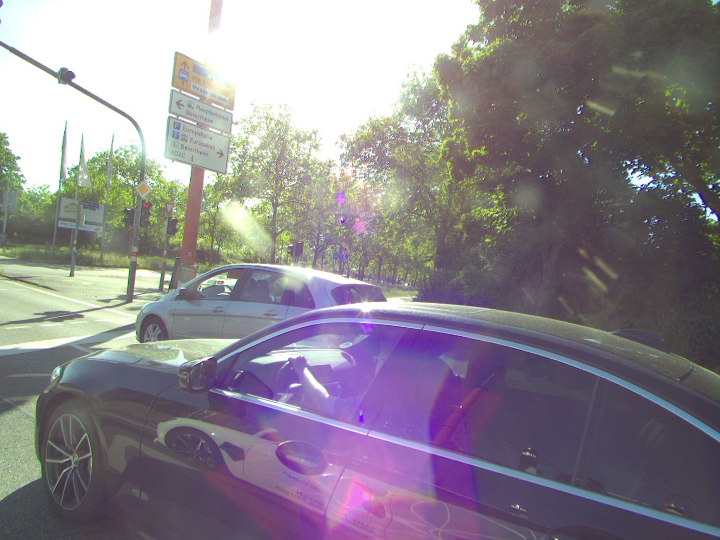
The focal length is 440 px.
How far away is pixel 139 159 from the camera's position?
39246mm

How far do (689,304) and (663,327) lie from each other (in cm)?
118

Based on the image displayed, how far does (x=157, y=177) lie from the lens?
129 feet

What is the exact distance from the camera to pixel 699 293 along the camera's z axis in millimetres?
12653

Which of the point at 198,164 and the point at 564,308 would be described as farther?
the point at 564,308

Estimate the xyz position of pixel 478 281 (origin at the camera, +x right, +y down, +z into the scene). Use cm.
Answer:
(425, 42, 1611)

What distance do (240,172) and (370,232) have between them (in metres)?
11.8

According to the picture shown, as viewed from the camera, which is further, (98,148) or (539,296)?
(98,148)

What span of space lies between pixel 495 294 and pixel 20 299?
1410cm

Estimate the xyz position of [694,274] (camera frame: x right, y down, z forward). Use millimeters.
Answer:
(9404, 132, 12839)

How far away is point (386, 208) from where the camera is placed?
3128 cm

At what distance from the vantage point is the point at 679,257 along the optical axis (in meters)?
13.8

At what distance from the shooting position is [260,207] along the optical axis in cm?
4118

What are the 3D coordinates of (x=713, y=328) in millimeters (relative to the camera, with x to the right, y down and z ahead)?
(8571, 1382, 11057)

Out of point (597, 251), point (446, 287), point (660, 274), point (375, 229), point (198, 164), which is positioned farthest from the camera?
point (375, 229)

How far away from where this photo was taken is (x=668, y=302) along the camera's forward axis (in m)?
12.6

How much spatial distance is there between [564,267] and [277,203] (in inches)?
999

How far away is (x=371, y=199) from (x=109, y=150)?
25362 millimetres

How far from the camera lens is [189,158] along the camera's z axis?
12.8 m

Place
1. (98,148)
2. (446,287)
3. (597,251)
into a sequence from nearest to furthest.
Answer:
(597,251), (446,287), (98,148)

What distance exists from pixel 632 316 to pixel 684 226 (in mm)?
2535

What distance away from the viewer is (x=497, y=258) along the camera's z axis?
1742 cm

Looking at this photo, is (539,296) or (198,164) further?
(539,296)
